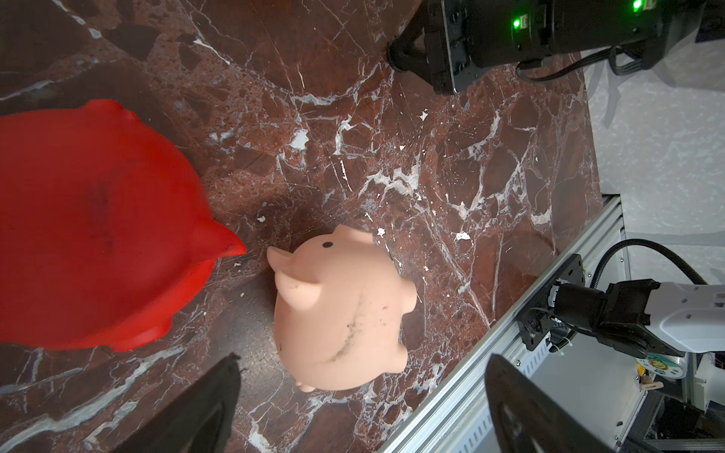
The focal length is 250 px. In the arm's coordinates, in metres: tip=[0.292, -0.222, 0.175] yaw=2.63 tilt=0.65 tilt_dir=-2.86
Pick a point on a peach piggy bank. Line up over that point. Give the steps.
Peach piggy bank: pixel (341, 321)
Where the gripper would land: (304, 307)
Gap right in the picture ≈ 0.022 m
Gap up in the picture ≈ -0.009 m
Picture right, in the arm's axes = (cos(yaw), sin(yaw)) = (cos(2.63), sin(2.63)) = (-0.872, 0.490)
Picture up, in the arm's axes = (-sin(yaw), cos(yaw)) = (-0.490, -0.872)
Move = gap right * picture right + gap up * picture up = 0.022 * (-0.872, 0.490) + (-0.009) * (-0.490, -0.872) = (-0.015, 0.019) m
New position = tip + move = (0.292, -0.222) + (-0.015, 0.019) = (0.277, -0.203) m
Length of the move = sqrt((-0.015)^2 + 0.019^2) = 0.024 m
Lined up to begin with (within 0.02 m)? 0.024 >= 0.02, so no
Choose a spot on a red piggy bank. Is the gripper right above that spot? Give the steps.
Red piggy bank: pixel (90, 234)
Where the gripper would land: (304, 307)
Gap right in the picture ≈ -0.096 m
Gap up in the picture ≈ 0.046 m
Picture right, in the arm's axes = (cos(yaw), sin(yaw)) = (cos(2.63), sin(2.63)) = (-0.872, 0.490)
Picture up, in the arm's axes = (-sin(yaw), cos(yaw)) = (-0.490, -0.872)
Move = gap right * picture right + gap up * picture up = -0.096 * (-0.872, 0.490) + 0.046 * (-0.490, -0.872) = (0.061, -0.087) m
New position = tip + move = (0.292, -0.222) + (0.061, -0.087) = (0.353, -0.309) m
Length of the move = sqrt(0.061^2 + (-0.087)^2) = 0.106 m
Lined up (within 0.02 m)? 0.106 >= 0.02, so no
